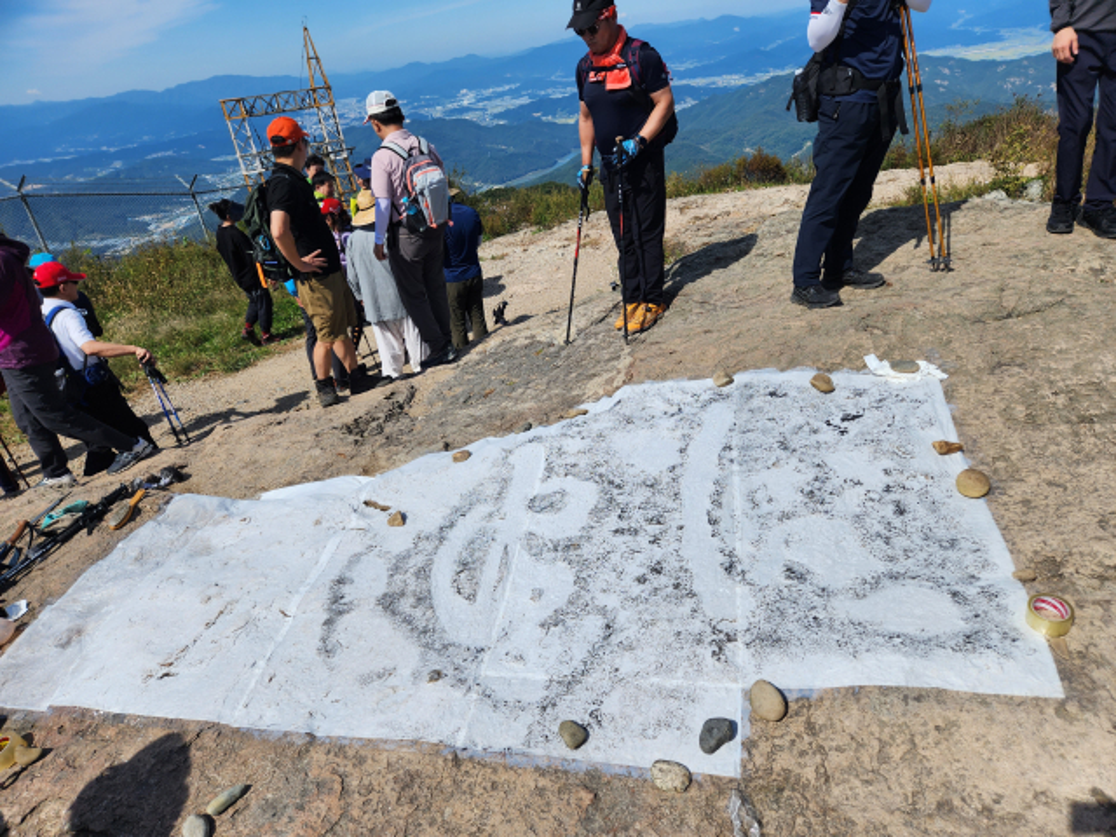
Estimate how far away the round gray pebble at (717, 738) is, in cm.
206.8
